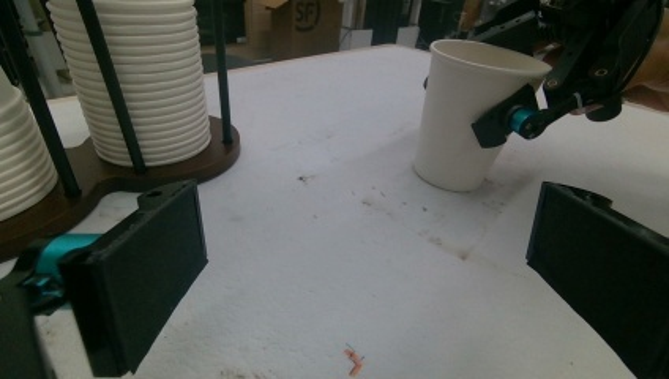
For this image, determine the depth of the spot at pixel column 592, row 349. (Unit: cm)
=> That's 15.2 centimeters.
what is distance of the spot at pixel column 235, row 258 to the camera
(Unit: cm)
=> 17.8 centimeters or so.
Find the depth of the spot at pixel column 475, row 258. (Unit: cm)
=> Roughly 19.5 centimeters from the viewpoint.
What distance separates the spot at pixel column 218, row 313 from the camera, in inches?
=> The spot at pixel column 218, row 313 sits about 5.9 inches away.
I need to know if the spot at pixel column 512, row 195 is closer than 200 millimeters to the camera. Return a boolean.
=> False
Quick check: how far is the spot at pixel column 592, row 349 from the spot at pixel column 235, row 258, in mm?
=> Roughly 173 millimeters in a straight line.
